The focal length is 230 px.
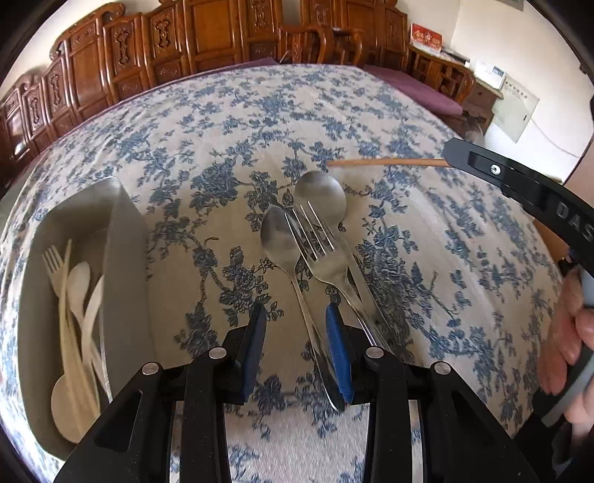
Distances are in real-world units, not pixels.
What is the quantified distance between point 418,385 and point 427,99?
1.032m

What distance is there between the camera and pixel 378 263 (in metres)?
0.164

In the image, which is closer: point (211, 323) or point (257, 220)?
point (211, 323)

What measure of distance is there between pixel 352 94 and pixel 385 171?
240 millimetres

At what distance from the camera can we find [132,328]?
10.3 cm

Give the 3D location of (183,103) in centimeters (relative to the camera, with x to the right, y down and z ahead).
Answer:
(-20.7, -27.4, 31.3)

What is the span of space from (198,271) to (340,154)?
186 millimetres

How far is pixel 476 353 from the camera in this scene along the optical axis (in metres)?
0.126

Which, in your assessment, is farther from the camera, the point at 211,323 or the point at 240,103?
the point at 240,103

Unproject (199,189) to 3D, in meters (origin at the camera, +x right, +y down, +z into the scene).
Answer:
(-0.091, -0.060, 0.195)

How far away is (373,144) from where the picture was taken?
9.76 inches

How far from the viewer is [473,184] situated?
23.1 cm

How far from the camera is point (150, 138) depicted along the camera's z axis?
0.250m

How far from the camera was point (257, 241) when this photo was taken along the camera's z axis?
16.8cm

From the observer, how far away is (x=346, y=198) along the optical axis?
19.6 cm

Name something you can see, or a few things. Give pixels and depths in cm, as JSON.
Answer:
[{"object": "counter", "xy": [426, 297], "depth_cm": 15.1}]

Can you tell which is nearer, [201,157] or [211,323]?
[211,323]

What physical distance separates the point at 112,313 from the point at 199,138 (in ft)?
0.766
